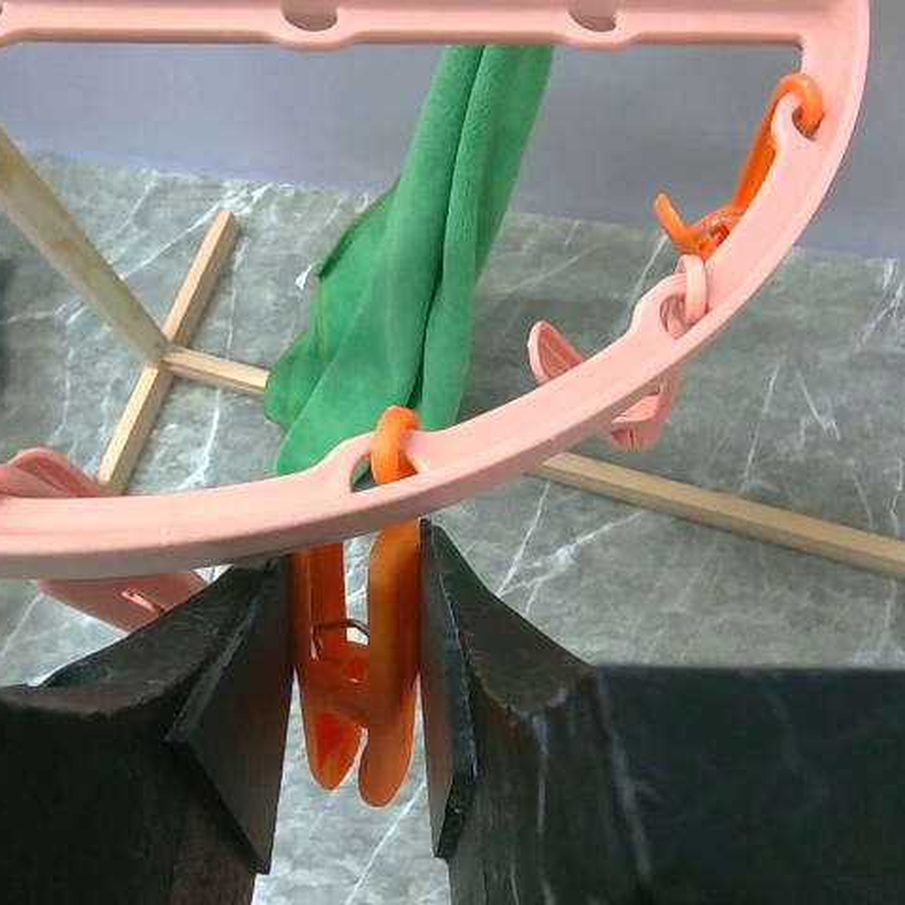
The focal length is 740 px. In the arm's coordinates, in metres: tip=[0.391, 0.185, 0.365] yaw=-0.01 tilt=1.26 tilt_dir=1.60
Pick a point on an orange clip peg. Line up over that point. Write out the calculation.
Orange clip peg: pixel (374, 689)
Going straight down, the gripper lands at: (357, 540)
Offset right in the picture ≈ 0.004 m
Offset up in the picture ≈ -0.029 m
Picture right, in the arm's axes = (cos(yaw), sin(yaw)) = (cos(-0.01), sin(-0.01)) = (1.000, -0.010)
Picture up, in the arm's axes = (-sin(yaw), cos(yaw)) = (0.010, 1.000)
Move = offset right × picture right + offset up × picture up = 0.004 × (1.000, -0.010) + (-0.029) × (0.010, 1.000) = (0.004, -0.029) m
Goal = tip + move = (0.391, 0.185) + (0.004, -0.029) = (0.395, 0.156) m
Distance to move = √(0.004² + (-0.029)²) = 0.029 m
Already lined up (within 0.02 m)? 0.029 ≥ 0.02, so no
